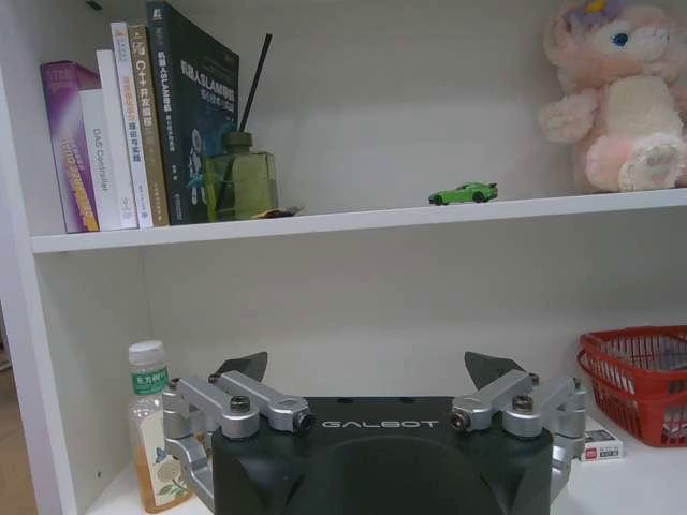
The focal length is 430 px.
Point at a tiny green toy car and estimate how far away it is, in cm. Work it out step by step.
Position in the image: (473, 192)
Endpoints: (430, 195), (497, 191)
Size in pixels = sqrt((497 - 430)**2 + (195 - 191)**2) = 67 px
Physical size ~ 7.7 cm
Distance from the camera = focal length * physical size / size in pixels = 430 * 7.7 / 67 = 49.4 cm
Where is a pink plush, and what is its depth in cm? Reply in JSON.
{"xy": [618, 56], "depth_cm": 54.4}
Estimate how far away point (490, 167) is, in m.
0.679
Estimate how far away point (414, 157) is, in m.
0.679
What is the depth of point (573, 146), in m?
0.606
